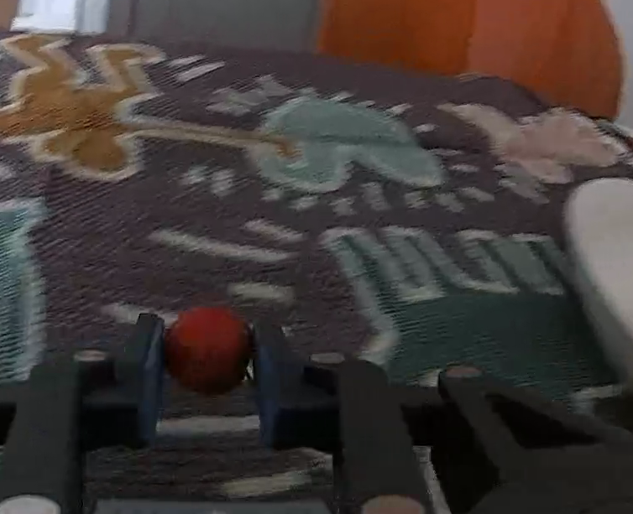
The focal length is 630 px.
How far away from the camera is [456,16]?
29.48 inches

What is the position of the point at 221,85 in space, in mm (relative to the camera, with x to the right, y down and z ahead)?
(-59, -109, 382)

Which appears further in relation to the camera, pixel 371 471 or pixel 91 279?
pixel 91 279

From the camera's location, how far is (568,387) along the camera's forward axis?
23.6 cm

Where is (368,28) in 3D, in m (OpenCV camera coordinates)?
(0.063, -0.249, 0.659)

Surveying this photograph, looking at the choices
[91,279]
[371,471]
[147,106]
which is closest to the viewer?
[371,471]

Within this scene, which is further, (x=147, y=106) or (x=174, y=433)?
(x=147, y=106)

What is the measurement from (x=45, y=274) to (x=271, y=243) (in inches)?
3.74

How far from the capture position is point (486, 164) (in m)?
0.377

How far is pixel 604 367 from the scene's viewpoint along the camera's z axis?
25.1 centimetres

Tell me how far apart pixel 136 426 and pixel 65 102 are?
256mm

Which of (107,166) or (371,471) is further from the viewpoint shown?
(107,166)

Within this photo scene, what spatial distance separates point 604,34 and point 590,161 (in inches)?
17.93

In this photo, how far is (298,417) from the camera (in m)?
0.101

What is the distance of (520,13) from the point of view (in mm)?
767

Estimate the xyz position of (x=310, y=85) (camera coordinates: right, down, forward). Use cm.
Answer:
(-0.3, -11.6, 41.4)

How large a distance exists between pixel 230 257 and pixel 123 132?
0.338ft

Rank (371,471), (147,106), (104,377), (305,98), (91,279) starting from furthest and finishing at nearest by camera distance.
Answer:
1. (305,98)
2. (147,106)
3. (91,279)
4. (104,377)
5. (371,471)

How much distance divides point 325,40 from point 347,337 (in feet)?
1.541

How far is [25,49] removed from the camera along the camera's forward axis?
34.9 centimetres

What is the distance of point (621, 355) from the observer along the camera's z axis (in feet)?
0.757

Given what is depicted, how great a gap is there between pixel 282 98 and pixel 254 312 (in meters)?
0.197

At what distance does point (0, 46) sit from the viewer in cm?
34.7
